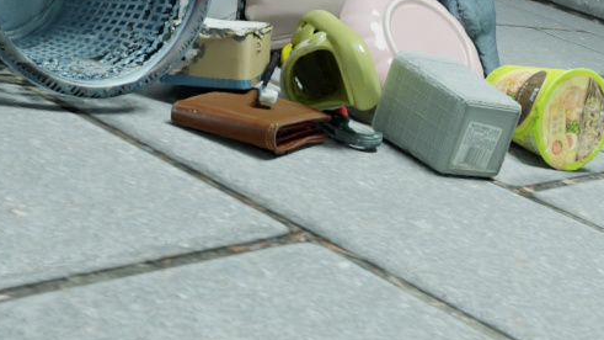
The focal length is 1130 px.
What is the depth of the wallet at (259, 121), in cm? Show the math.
Endpoints: (185, 98), (324, 140)
Actual span ≈ 12.8 cm
Apparent span = sqrt((324 - 185)^2 + (140 - 98)^2) = 145 px
Distance from the camera = focal length * actual span / apparent span = 1130 * 12.8 / 145 = 99.8 cm
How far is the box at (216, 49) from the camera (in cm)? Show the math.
Endpoints: (162, 79), (259, 79)
Actual span ≈ 9.5 cm
Apparent span = 259 - 162 = 97 px
Distance from the camera = focal length * actual span / apparent span = 1130 * 9.5 / 97 = 110.7 cm
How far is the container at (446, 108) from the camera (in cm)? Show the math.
Endpoints: (380, 95), (511, 141)
Actual span ≈ 13.4 cm
Apparent span = sqrt((511 - 380)^2 + (141 - 95)^2) = 139 px
Distance from the camera = focal length * actual span / apparent span = 1130 * 13.4 / 139 = 108.9 cm
